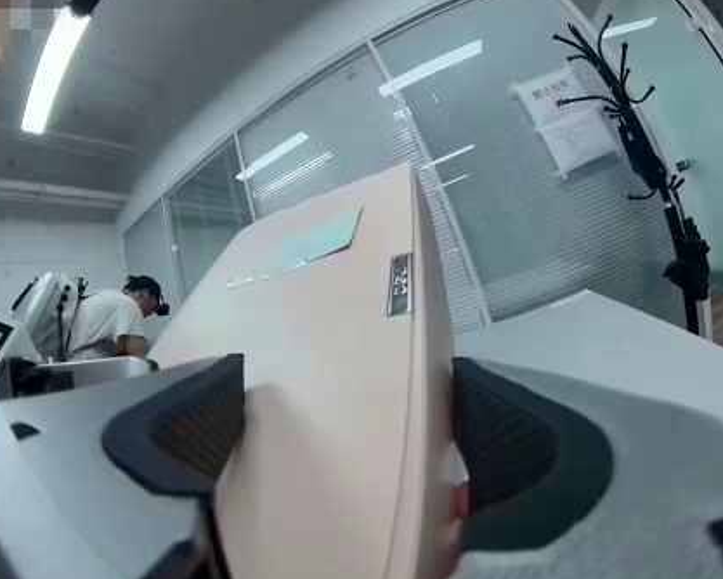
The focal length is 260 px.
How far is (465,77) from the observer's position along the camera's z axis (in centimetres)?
92.0

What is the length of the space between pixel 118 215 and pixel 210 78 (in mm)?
2047

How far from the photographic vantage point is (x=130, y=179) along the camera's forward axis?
206.3 centimetres

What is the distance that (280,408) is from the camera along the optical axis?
90 mm

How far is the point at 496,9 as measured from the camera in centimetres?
75.3

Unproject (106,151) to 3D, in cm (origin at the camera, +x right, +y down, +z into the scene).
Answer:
(-291.5, -140.6, 187.9)

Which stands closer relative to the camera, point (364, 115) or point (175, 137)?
point (364, 115)

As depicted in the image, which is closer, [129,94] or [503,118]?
[503,118]

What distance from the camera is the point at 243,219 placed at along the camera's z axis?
60.42 inches

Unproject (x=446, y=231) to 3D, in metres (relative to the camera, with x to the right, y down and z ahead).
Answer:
(0.383, -0.249, 1.115)

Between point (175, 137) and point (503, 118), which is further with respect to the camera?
point (175, 137)

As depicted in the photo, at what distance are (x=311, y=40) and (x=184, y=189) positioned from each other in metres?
1.516

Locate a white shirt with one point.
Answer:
(103, 314)

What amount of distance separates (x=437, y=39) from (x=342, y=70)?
1.819ft

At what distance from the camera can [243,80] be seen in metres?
1.332

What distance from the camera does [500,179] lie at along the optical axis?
98.6 cm

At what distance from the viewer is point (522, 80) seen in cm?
83.1

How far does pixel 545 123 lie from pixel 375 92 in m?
0.838

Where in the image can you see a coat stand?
(651,177)
